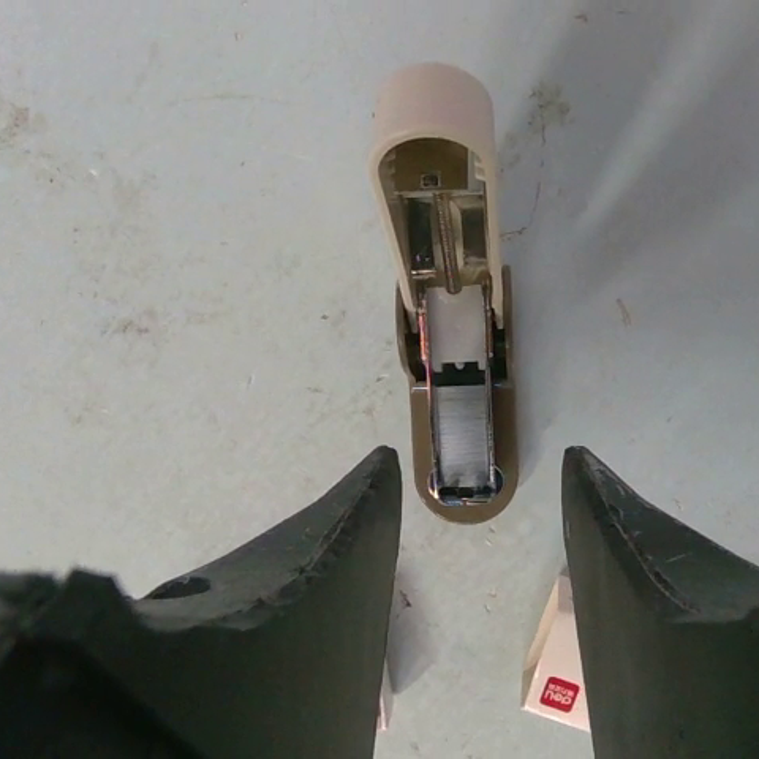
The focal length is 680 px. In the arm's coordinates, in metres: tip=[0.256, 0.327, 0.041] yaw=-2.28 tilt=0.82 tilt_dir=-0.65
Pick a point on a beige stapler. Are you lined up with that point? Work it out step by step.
Beige stapler: at (432, 158)
Spot straight below the gripper: (484, 448)
Offset right in the picture ≈ -0.006 m
Offset up in the picture ≈ 0.057 m
Picture right, in the arm's axes = (cos(yaw), sin(yaw)) = (cos(-2.28), sin(-2.28)) = (-0.651, -0.759)
Picture up, in the arm's axes = (-sin(yaw), cos(yaw)) = (0.759, -0.651)
Move = offset right × picture right + offset up × picture up = -0.006 × (-0.651, -0.759) + 0.057 × (0.759, -0.651) = (0.047, -0.033) m
Target = tip + move = (0.256, 0.327) + (0.047, -0.033) = (0.303, 0.294) m
Distance to move = √(0.047² + (-0.033)²) = 0.057 m
Lined up (within 0.02 m)? 0.057 ≥ 0.02, so no
